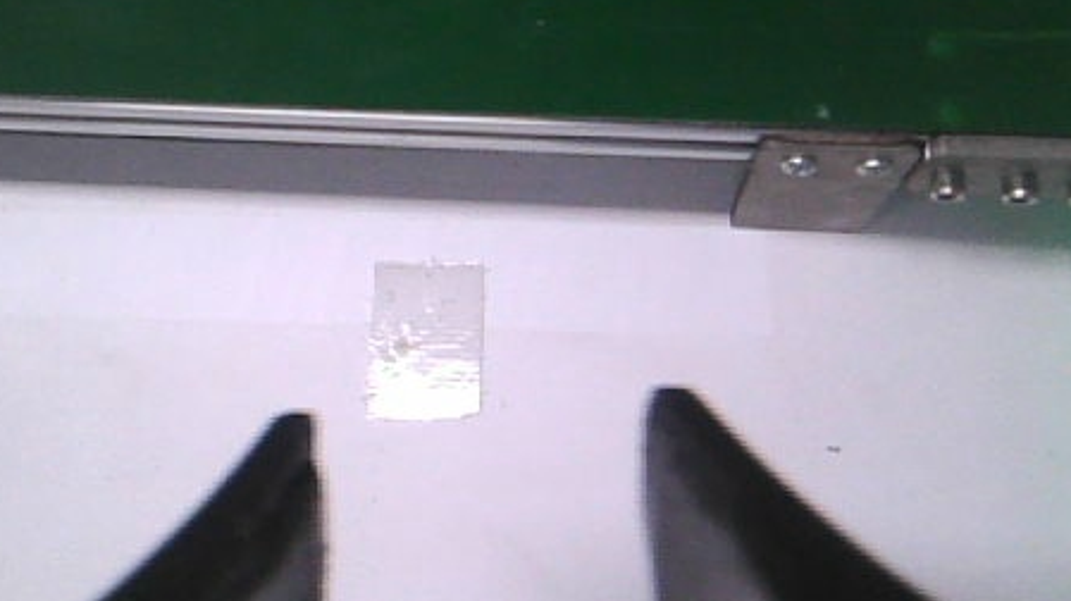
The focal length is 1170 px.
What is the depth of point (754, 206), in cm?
29.6
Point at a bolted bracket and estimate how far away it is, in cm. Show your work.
Location: (805, 184)
Edge pixels: (743, 183), (902, 183)
Span in pixels = 902 - 743 = 159 px
Real span ≈ 3.5 cm
Depth = focal length * real span / span in pixels = 1170 * 3.5 / 159 = 25.8 cm
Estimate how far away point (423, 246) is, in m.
0.324
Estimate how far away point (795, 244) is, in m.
0.316
